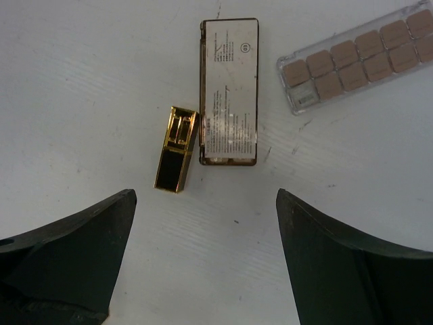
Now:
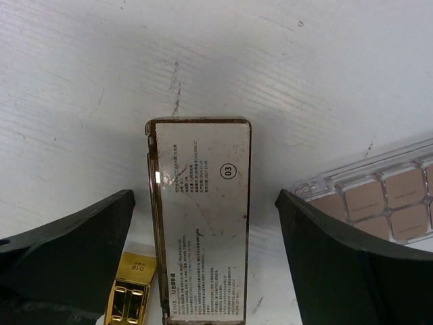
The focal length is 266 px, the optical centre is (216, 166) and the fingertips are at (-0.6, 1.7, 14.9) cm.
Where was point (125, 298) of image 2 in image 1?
[179, 124]
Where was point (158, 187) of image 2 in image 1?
[204, 58]
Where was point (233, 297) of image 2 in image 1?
[247, 138]
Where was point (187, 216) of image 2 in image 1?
[220, 76]
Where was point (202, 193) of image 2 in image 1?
[229, 61]
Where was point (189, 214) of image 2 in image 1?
[221, 76]
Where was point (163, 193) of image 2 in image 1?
[207, 62]
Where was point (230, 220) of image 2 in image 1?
[246, 79]
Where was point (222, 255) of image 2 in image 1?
[241, 104]
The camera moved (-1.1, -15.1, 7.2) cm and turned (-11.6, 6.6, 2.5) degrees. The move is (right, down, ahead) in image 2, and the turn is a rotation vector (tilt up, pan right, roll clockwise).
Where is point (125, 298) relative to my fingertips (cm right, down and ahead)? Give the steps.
Match in image 1: (179, 124)
Lens distortion: small
With the camera's turn undone = (179, 124) rotated by (11.6, -6.6, -2.5) degrees = (141, 67)
Parallax in y = 67 − 298 = -231 px
Pixels from centre = 67 − 166 = -99 px
Depth = (focal length × move down − pixels from centre × move ahead) ÷ parallax = (266 × (-15.1) − (-99) × 7.2) ÷ (-231) = (-4016.6 − (-712.8)) ÷ (-231) = -3303.8 ÷ (-231) = 14.3 cm
Right of the camera = (x − centre x) × depth ÷ focal length = (125 − 216) × 14.3 ÷ 266 = -4.9 cm
Down from the camera = (y − centre y) × depth ÷ focal length = (298 − 166) × 14.3 ÷ 266 = 7.1 cm
Offset = (right, down, depth) − fingertips = (-4.9, 7.1, 14.3) − (-0.6, 1.7, 14.9) = (-4.3, 5.4, -0.6) cm
Between the fingers? no
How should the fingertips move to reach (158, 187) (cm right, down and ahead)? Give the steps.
Match in image 1: (204, 58)
Lens distortion: small
With the camera's turn undone = (204, 58) rotated by (11.6, -6.6, -2.5) degrees = (163, -12)
Parallax in y = -12 − 187 = -199 px
Pixels from centre = -12 − 166 = -178 px
Depth = (focal length × move down − pixels from centre × move ahead) ÷ parallax = (266 × (-15.1) − (-178) × 7.2) ÷ (-199) = (-4016.6 − (-1281.6)) ÷ (-199) = -2735 ÷ (-199) = 13.7 cm
Right of the camera = (x − centre x) × depth ÷ focal length = (158 − 216) × 13.7 ÷ 266 = -3.0 cm
Down from the camera = (y − centre y) × depth ÷ focal length = (187 − 166) × 13.7 ÷ 266 = 1.1 cm
Offset = (right, down, depth) − fingertips = (-3.0, 1.1, 13.7) − (-0.6, 1.7, 14.9) = (-2.4, -0.6, -1.2) cm
Between the fingers? maybe
